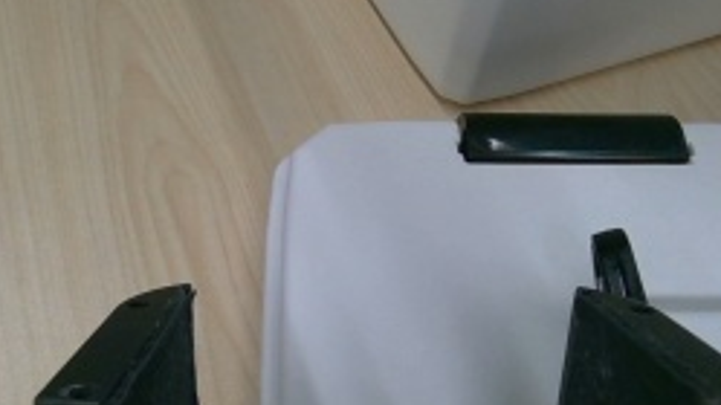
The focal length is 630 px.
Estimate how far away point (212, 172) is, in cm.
21.1
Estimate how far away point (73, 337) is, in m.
0.183
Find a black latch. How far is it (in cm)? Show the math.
Pixel: (571, 140)
Opposite edges: (461, 138), (684, 138)
Apparent size = 684 - 461 = 223 px
Real size ≈ 6.6 cm
Depth = focal length × real size / apparent size = 630 × 6.6 / 223 = 18.6 cm
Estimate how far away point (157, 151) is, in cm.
21.4
